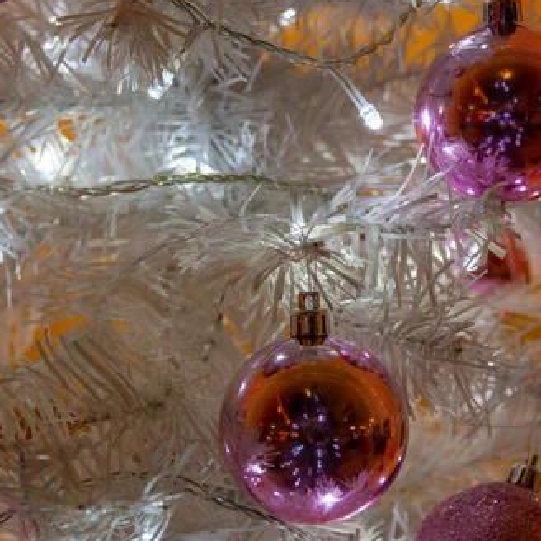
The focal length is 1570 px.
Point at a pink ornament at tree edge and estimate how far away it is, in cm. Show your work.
Location: (314, 429)
Endpoints: (225, 398), (401, 462)
Size in pixels = sqrt((401 - 225)^2 + (462 - 398)^2) = 187 px
Physical size ≈ 6.0 cm
Depth = focal length * physical size / size in pixels = 1570 * 6.0 / 187 = 50.4 cm
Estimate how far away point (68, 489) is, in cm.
51.1
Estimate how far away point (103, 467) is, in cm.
51.5
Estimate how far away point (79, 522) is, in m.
0.51
